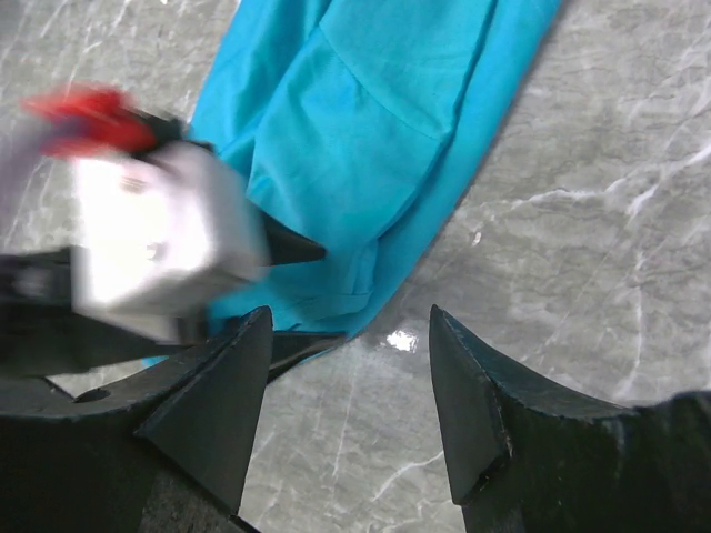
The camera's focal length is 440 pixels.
**Which is nearer to us in this shot, the spot at pixel (527, 494) or the spot at pixel (388, 101)?**
spot at pixel (527, 494)

**Which is nearer to us in this shot, the spot at pixel (201, 149) or the spot at pixel (554, 220)?**
spot at pixel (201, 149)

**Which is nearer to us in this shot, the spot at pixel (262, 421) or the spot at pixel (541, 36)?**
spot at pixel (541, 36)

**What's the distance to the spot at pixel (256, 31) from the camera position? (in inches)**
12.6

**Say how far the spot at pixel (262, 421) is from the spot at pixel (527, 494). (in inches)**
12.8

**How far apart, point to point, are the spot at pixel (554, 220) and the spot at pixel (541, 36)? (in inches)**
4.4

**Determine the distance from the spot at pixel (201, 149) to the spot at pixel (256, 31). (in inches)**
9.2

